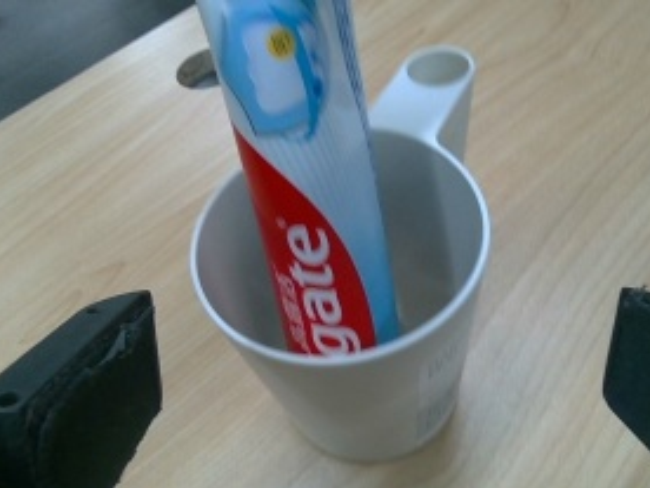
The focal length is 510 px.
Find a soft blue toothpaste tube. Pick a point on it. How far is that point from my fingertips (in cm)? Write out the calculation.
Where the fingertips would meet: at (371, 317), depth: about 11.4 cm
Soft blue toothpaste tube: at (281, 41), depth: about 9.8 cm
Forward = object depth - fingertip depth = 9.8 - 11.4 = -1.6 cm
Right of the fingertips: about -1.8 cm
Down from the fingertips: about -5.4 cm
Total distance = sqrt(forward^2 + right^2 + down^2) = sqrt((-1.6)^2 + (-1.8)^2 + (-5.4)^2) = 5.9 cm
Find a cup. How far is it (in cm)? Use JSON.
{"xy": [366, 401], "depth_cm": 13.4}
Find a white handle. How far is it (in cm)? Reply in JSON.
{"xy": [422, 102], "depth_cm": 14.8}
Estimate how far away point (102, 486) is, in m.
0.075
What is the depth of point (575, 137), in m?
0.267
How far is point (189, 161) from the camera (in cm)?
30.4
